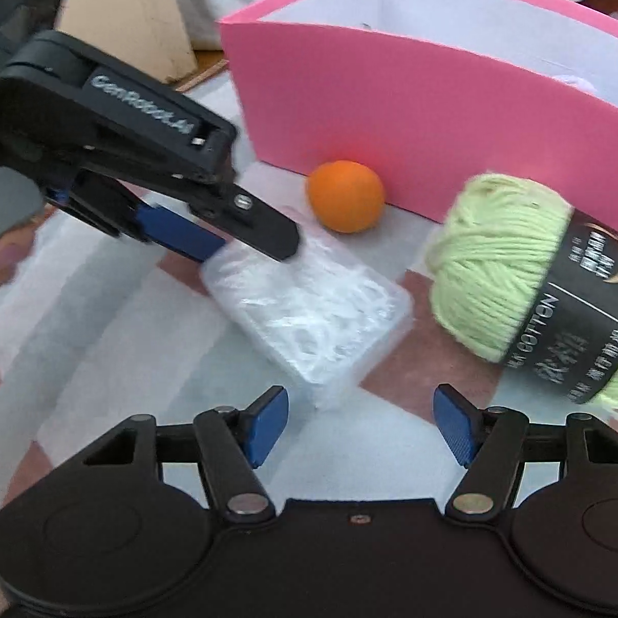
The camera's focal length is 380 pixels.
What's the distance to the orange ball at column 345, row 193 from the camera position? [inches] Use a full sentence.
The orange ball at column 345, row 193 is at a depth of 8.5 inches.
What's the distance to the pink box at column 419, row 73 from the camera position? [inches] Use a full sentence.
The pink box at column 419, row 73 is at a depth of 6.9 inches.
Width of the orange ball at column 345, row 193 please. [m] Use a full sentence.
The physical width of the orange ball at column 345, row 193 comes out to 0.046 metres.
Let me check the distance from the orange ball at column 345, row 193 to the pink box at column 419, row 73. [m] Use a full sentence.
As the crow flies, the orange ball at column 345, row 193 to the pink box at column 419, row 73 is 0.082 metres.
